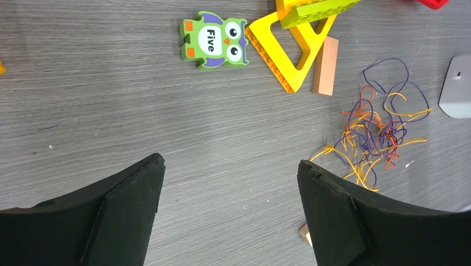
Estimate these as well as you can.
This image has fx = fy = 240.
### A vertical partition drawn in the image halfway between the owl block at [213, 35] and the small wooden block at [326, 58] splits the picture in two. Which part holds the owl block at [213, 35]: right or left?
Left.

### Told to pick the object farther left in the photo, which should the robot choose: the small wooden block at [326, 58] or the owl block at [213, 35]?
The owl block.

